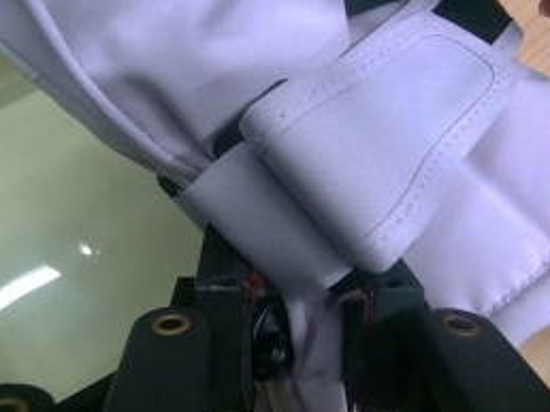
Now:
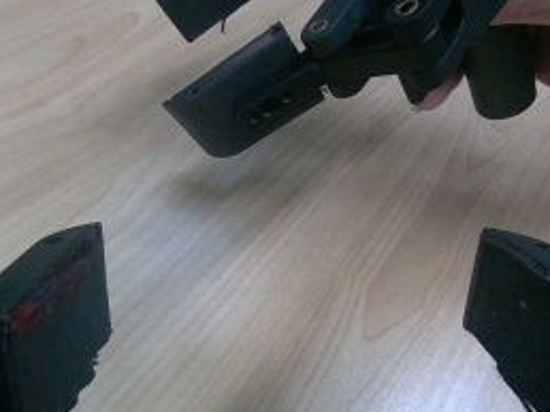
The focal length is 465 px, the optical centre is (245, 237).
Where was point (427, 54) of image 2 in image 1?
moved
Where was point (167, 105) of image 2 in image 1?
moved
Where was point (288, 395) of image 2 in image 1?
hidden
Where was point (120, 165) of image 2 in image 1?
hidden
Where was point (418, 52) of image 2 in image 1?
moved
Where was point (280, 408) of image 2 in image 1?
hidden
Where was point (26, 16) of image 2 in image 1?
out of view
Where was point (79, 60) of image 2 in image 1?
out of view
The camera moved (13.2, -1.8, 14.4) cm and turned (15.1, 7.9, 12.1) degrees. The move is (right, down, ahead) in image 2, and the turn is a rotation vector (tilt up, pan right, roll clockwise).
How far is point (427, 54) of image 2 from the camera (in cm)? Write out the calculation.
In image 1: it moved, so can't triangulate
Estimated depth ≈ 10.3 cm
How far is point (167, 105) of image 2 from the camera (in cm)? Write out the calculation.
In image 1: it moved, so can't triangulate
Estimated depth ≈ 13.1 cm
